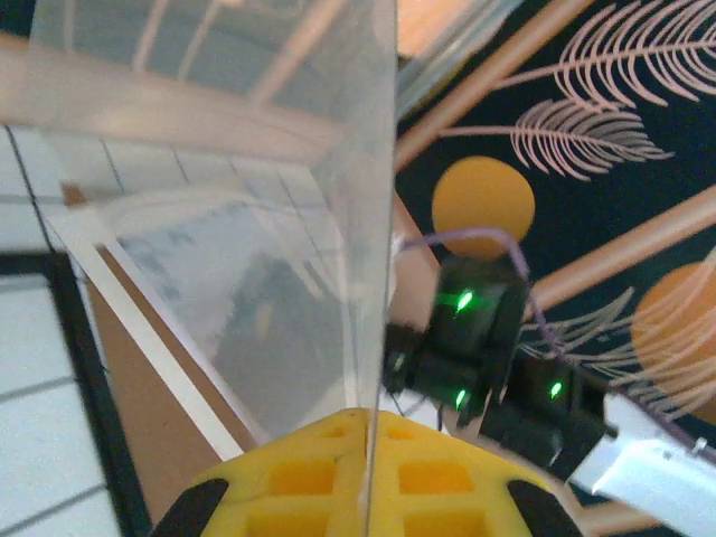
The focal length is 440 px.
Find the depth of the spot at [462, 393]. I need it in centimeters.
Looks like 34.5 cm.

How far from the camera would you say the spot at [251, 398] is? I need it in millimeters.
I'd estimate 522 mm.

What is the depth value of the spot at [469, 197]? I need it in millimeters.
The spot at [469, 197] sits about 771 mm away.

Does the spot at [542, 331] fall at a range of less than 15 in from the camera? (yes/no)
No

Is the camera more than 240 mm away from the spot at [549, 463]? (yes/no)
Yes

